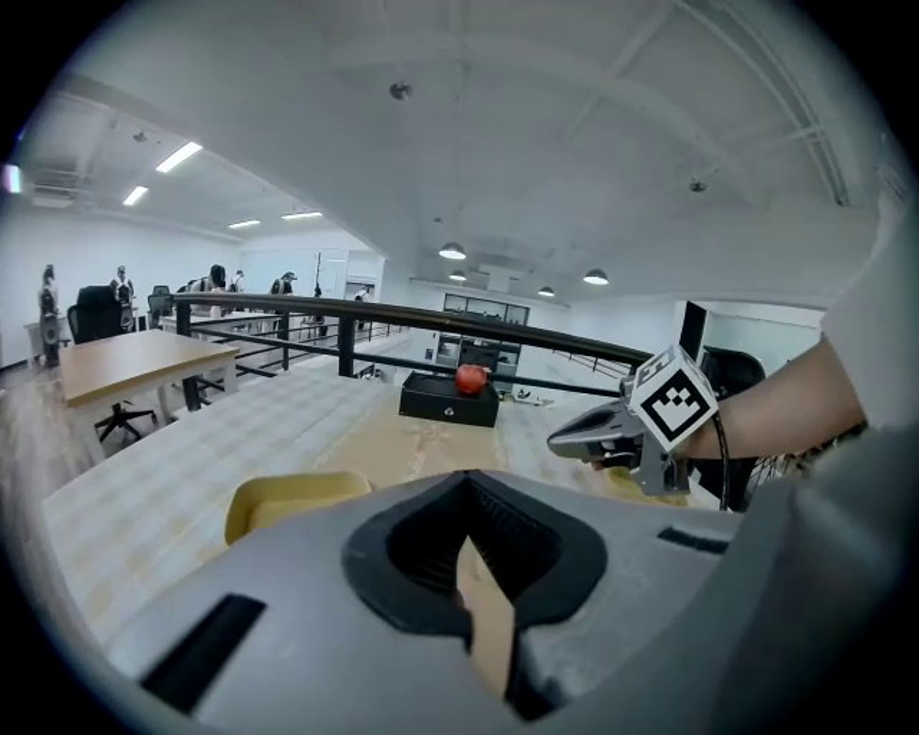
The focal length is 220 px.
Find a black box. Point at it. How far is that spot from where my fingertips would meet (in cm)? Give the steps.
Where the fingertips would meet: at (477, 464), depth: about 11.0 cm
Black box: at (428, 396), depth: about 51.4 cm
Ahead = object depth - fingertip depth = 51.4 - 11.0 = 40.4 cm
Right of the fingertips: about -8.9 cm
Down from the fingertips: about 2.5 cm
Straight-line distance = sqrt(ahead^2 + right^2 + down^2) = sqrt(40.4^2 + (-8.9)^2 + 2.5^2) = 41.4 cm
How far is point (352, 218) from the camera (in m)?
2.897
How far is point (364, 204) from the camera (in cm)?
284.6
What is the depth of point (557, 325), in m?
6.763
